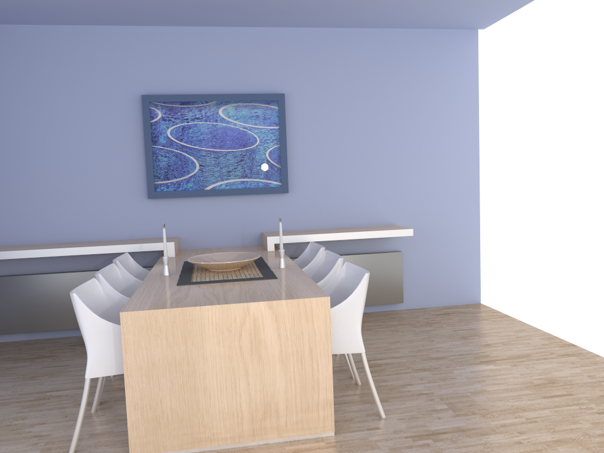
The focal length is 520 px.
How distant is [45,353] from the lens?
4.21 metres

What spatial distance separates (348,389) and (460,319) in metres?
1.89

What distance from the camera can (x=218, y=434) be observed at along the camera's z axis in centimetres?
256

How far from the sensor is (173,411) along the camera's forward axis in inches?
98.9

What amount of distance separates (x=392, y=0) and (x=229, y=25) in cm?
144

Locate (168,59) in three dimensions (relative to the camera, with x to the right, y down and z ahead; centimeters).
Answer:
(-117, -147, 461)

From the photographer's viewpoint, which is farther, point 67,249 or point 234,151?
point 234,151

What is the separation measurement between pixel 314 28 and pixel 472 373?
3267 mm

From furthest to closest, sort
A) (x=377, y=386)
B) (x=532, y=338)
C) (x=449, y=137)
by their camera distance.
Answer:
(x=449, y=137) > (x=532, y=338) > (x=377, y=386)

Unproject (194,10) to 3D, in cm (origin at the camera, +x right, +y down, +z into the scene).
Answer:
(-86, -174, 420)

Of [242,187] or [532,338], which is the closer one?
[532,338]

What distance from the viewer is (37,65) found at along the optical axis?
4.44 meters

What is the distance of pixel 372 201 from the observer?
502cm

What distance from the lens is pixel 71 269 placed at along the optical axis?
461 cm

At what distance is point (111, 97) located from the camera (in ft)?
14.9

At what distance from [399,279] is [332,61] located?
7.08 feet

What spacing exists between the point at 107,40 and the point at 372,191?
2.72 m

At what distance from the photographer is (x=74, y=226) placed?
4.59m

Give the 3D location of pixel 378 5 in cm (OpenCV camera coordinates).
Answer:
(62, -180, 425)

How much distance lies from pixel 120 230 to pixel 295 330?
2.65 metres

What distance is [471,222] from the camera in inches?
205

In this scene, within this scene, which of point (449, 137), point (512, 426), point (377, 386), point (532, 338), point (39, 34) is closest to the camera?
point (512, 426)

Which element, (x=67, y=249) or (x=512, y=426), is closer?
(x=512, y=426)
